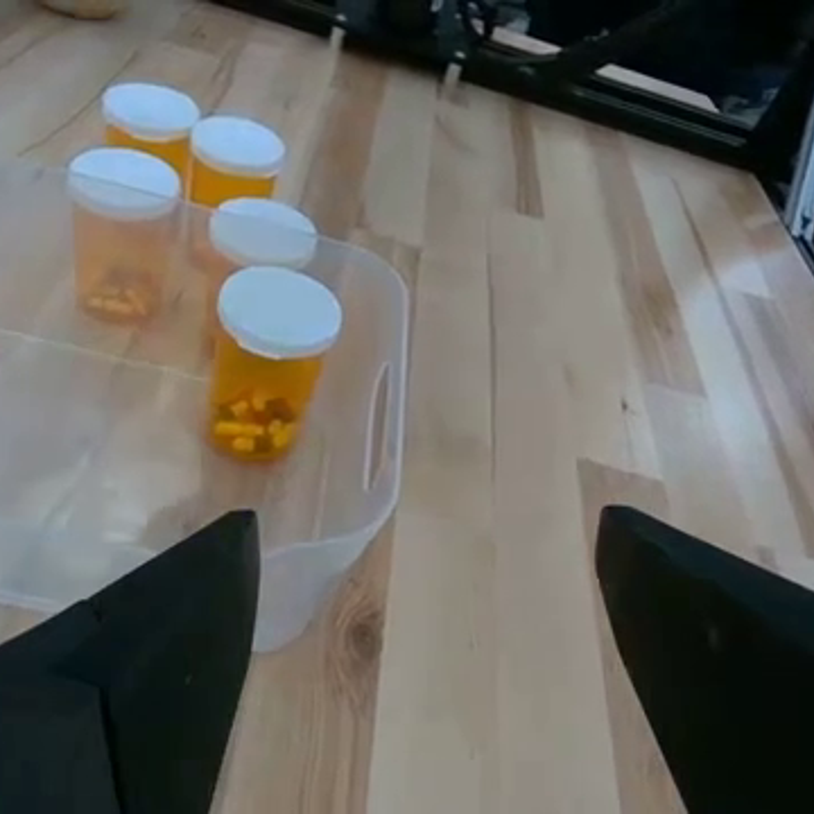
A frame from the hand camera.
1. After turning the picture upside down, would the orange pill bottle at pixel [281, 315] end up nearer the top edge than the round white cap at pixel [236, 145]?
Yes.
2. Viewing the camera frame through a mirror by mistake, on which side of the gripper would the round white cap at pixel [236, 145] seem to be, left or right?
Right.
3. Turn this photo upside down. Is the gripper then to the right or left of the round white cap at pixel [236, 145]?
Left.
